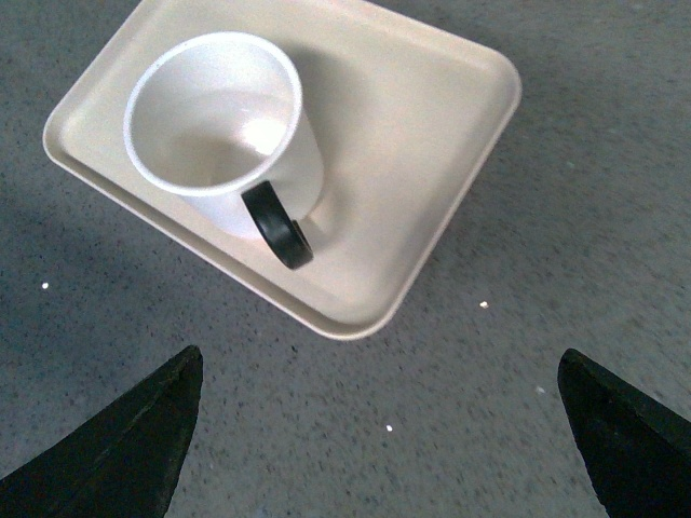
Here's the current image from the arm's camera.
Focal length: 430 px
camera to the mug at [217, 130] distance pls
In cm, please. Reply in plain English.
The depth of the mug at [217, 130] is 29.6 cm.
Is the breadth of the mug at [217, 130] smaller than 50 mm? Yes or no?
no
